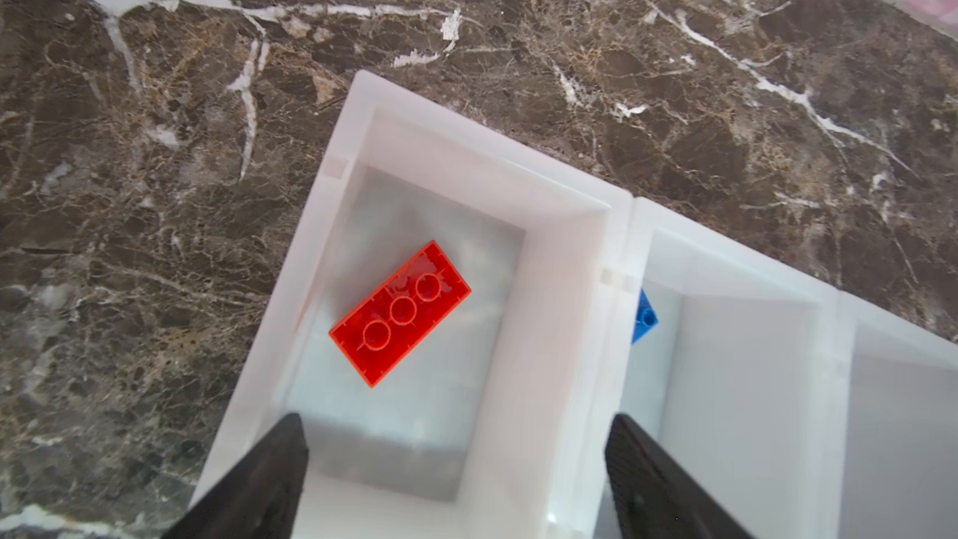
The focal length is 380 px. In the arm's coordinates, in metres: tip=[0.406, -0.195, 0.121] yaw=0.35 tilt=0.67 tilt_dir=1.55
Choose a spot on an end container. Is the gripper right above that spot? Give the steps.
End container: pixel (360, 120)
Spot straight below the gripper: (399, 367)
Gap right in the image ≈ -0.023 m
Gap up in the image ≈ 0.089 m
Image right, in the arm's axes = (cos(yaw), sin(yaw)) = (cos(0.35), sin(0.35)) = (0.939, 0.343)
Image up, in the arm's axes = (-sin(yaw), cos(yaw)) = (-0.343, 0.939)
Move = gap right * image right + gap up * image up = -0.023 * (0.939, 0.343) + 0.089 * (-0.343, 0.939) = (-0.052, 0.076) m
New position = tip + move = (0.406, -0.195) + (-0.052, 0.076) = (0.354, -0.119) m
Length of the move = sqrt((-0.052)^2 + 0.076^2) = 0.092 m
Lined up (within 0.02 m)? 0.092 >= 0.02, so no
